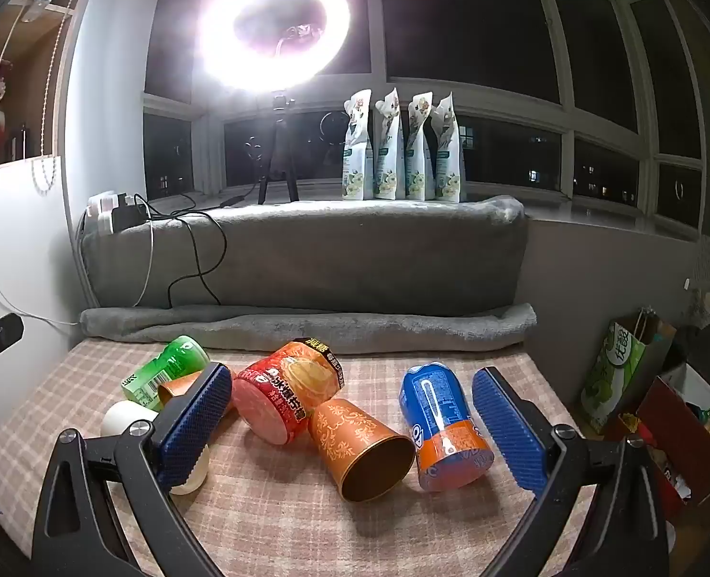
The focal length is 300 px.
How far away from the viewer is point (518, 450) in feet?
0.23

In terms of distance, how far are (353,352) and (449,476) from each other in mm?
233

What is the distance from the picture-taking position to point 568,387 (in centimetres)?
52.6

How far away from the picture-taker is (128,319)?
41.3 centimetres

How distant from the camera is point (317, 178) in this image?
44.67 inches

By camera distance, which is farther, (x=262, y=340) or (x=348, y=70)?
(x=348, y=70)

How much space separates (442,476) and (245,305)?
37.5 cm

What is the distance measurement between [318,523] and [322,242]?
0.34m

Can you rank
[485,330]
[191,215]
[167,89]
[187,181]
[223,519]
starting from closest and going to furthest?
[223,519] → [485,330] → [191,215] → [167,89] → [187,181]

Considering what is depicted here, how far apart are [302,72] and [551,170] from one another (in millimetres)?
1209

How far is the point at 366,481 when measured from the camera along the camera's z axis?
0.22 meters

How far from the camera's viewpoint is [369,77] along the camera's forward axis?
3.021 ft

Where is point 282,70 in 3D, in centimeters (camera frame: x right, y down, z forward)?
(-12.3, -37.7, 39.5)

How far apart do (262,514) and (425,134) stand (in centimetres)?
63.3

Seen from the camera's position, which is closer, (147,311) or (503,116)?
(147,311)

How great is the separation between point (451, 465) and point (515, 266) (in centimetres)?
33.4

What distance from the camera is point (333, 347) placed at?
1.326ft

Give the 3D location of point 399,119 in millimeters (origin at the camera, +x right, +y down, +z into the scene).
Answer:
(84, -313, 481)

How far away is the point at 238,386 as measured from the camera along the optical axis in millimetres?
251

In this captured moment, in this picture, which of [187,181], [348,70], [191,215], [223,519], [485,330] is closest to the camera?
[223,519]

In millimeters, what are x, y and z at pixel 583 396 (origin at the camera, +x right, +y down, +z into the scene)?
(554, 263, 519)

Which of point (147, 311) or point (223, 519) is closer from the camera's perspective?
point (223, 519)

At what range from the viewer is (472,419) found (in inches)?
8.60
